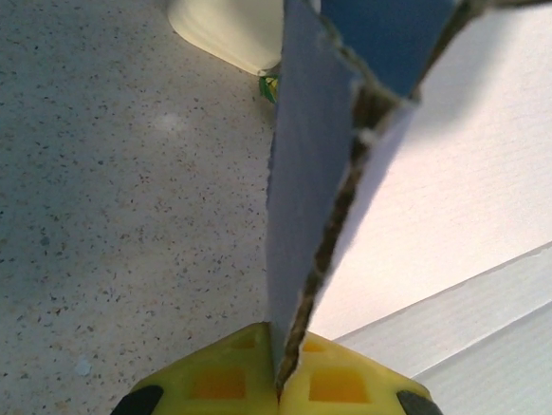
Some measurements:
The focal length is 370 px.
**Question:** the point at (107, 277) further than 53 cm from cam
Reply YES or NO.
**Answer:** NO

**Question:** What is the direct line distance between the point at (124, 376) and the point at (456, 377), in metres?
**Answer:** 0.173 m

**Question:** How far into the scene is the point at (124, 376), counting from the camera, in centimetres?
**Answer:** 20.3 cm

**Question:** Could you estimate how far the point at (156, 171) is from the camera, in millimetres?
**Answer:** 266 mm

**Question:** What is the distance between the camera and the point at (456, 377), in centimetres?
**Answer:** 17.1 cm

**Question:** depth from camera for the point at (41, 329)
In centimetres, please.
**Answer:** 18.6 cm

